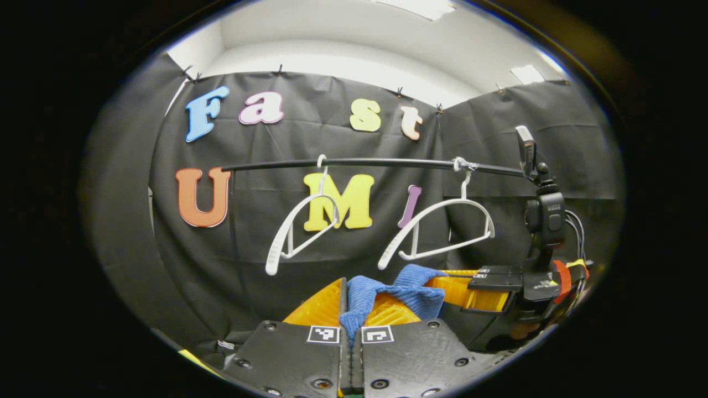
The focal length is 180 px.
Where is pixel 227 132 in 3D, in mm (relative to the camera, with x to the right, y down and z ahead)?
(-559, -345, 566)

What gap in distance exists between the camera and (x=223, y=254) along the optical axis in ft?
1.78

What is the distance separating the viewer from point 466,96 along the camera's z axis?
1.01 meters

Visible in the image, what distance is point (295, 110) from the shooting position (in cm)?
67.7

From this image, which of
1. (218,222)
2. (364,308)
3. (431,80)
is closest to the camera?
(364,308)

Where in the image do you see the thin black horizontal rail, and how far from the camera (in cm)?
(354, 163), 30.9 cm

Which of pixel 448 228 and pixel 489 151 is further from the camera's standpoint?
pixel 448 228

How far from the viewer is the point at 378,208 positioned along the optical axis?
852 millimetres

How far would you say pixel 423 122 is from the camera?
93.7cm

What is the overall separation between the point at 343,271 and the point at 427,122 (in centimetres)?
109.7

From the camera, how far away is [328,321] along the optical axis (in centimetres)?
6.7

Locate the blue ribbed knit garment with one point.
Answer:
[412, 290]

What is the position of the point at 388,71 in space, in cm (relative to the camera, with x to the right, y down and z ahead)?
(22.4, -96.6, 83.2)

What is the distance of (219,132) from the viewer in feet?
1.81

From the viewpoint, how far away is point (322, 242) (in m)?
0.74

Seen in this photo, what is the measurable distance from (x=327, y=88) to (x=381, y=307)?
97.1 centimetres

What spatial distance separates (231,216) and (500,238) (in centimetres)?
112.0

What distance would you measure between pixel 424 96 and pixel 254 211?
130.2cm

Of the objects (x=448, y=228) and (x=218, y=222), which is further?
(x=448, y=228)
